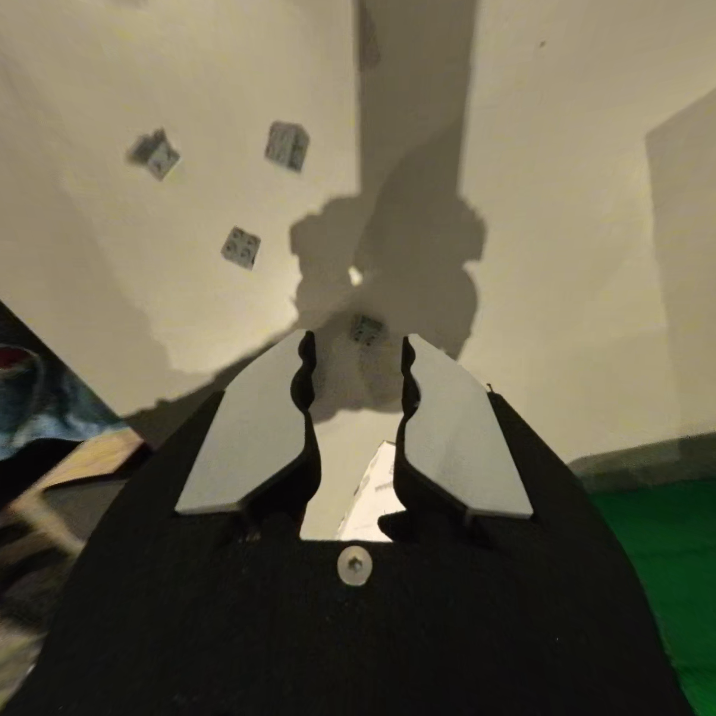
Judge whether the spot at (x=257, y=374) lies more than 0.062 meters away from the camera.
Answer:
yep
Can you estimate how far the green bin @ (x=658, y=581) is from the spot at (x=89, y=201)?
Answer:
It comes to 0.388 meters.
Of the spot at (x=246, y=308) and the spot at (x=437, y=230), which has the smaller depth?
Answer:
It looks like the spot at (x=437, y=230) is nearer.
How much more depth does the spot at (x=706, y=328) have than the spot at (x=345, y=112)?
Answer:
0.036 meters, approximately.
